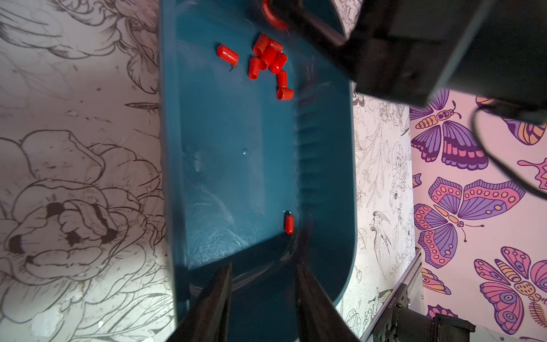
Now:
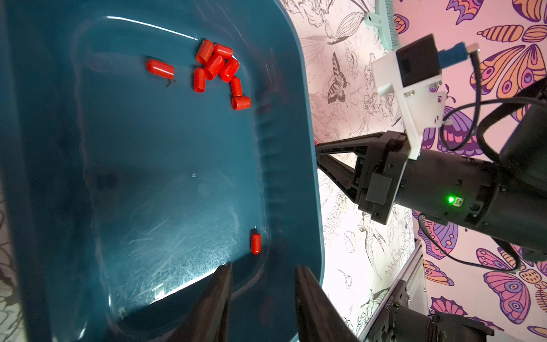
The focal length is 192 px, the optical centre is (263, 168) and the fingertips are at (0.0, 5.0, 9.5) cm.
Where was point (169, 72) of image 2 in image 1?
[234, 58]
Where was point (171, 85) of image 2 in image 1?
[233, 70]
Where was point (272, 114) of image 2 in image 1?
[311, 107]
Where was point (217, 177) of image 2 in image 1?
[261, 158]
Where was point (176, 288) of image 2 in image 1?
[226, 253]
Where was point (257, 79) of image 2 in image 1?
[300, 74]
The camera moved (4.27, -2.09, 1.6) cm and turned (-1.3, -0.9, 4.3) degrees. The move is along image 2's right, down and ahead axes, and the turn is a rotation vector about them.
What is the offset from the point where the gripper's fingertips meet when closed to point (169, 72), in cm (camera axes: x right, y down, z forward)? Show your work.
Match in image 1: (234, 58)
Lens distortion: small
With the camera's turn undone = (234, 58) rotated by (1.3, 0.9, -4.3) degrees = (228, 55)
Shift in x = 228 - 169 = 59 px
Pixels from centre = 228 - 263 = -35 px
Depth = (focal length * move right - pixels from centre * move ahead) / shift = (192 * 4.27 - (-35) * 1.6) / 59 = (819.84 - (-56)) / 59 = 875.84 / 59 = 14.8 cm
Right of the camera: about -7.2 cm
Down from the camera: about -6.9 cm
From the fingertips = (right, down, depth) - fingertips = (-7.2, -6.9, 14.8) - (0.0, 5.0, 9.5) = (-7.2, -11.9, 5.3) cm
If I closed now, would that point be between the fingertips? no
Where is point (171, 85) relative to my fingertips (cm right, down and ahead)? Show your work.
Match in image 1: (233, 70)
Lens distortion: small
With the camera's turn undone = (233, 70) rotated by (1.3, 0.9, -4.3) degrees = (228, 67)
Shift in x = 228 - 171 = 57 px
Pixels from centre = 228 - 263 = -35 px
Depth = (focal length * move right - pixels from centre * move ahead) / shift = (192 * 4.27 - (-35) * 1.6) / 57 = (819.84 - (-56)) / 57 = 875.84 / 57 = 15.4 cm
Right of the camera: about -7.4 cm
Down from the camera: about -6.3 cm
From the fingertips = (right, down, depth) - fingertips = (-7.4, -6.3, 15.4) - (0.0, 5.0, 9.5) = (-7.4, -11.3, 5.9) cm
If I closed now, would that point be between the fingertips? no
